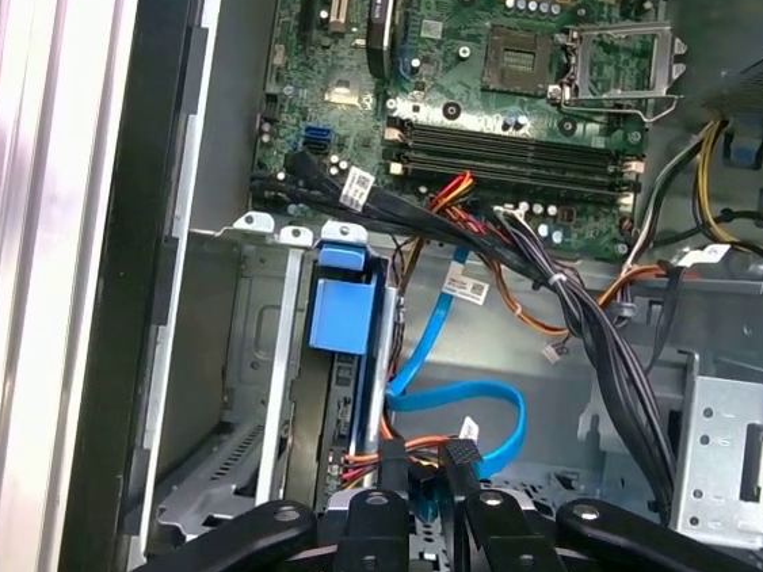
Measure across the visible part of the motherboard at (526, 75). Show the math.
Physical size: about 24.8 cm
Edges: (274, 37), (671, 98)
Apparent size = sqrt((671 - 274)^2 + (98 - 37)^2) = 402 px
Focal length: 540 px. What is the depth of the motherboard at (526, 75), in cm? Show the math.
Distance from the camera = focal length * physical size / apparent size = 540 * 24.8 / 402 = 33.3 cm
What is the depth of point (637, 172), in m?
0.328
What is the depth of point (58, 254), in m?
0.365
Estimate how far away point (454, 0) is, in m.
0.347
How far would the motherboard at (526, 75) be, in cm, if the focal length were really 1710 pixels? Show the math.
Distance from the camera = focal length * physical size / apparent size = 1710 * 24.8 / 402 = 105.5 cm
